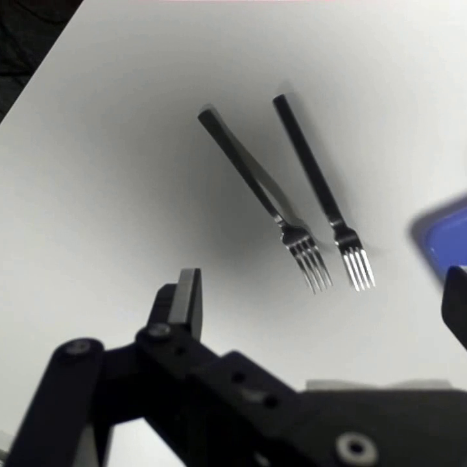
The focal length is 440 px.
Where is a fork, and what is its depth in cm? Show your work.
Location: (298, 240)
Opposite edges: (210, 109), (327, 287)
Span in pixels = √((327 - 210)² + (287 - 109)²) = 213 px
Physical span ≈ 20.7 cm
Depth = focal length · physical span / span in pixels = 440 · 20.7 / 213 = 42.8 cm
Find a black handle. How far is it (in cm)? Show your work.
Location: (281, 102)
Opposite edges: (277, 97), (339, 225)
Span in pixels = √((339 - 277)² + (225 - 97)²) = 142 px
Physical span ≈ 12.8 cm
Depth = focal length · physical span / span in pixels = 440 · 12.8 / 142 = 39.7 cm
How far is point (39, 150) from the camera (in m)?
0.430
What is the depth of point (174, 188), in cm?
42.3
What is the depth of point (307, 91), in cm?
35.7
